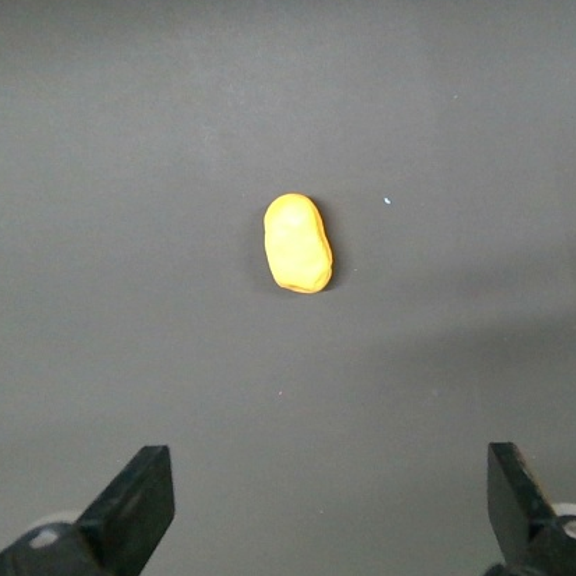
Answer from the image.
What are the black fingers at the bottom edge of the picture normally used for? Gripping and picking up objects
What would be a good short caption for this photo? Yellow lump on a grey surface
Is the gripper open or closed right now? The gripper is open, with its two fingers spread wide apart.
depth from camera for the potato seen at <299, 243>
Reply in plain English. Estimated at 479mm.
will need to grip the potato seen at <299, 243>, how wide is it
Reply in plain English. Probably around 58mm.
